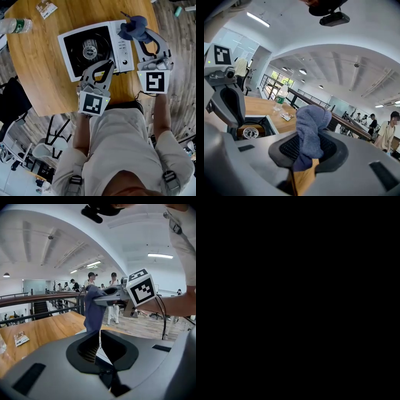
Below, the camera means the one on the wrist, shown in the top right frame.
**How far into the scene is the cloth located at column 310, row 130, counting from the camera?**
77 mm

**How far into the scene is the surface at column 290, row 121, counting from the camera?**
552 mm

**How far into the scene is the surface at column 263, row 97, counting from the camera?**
2334 mm

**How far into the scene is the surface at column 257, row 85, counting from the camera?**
3208 mm

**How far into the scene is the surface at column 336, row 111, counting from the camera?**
5383 mm

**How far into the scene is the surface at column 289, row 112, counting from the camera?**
716 mm

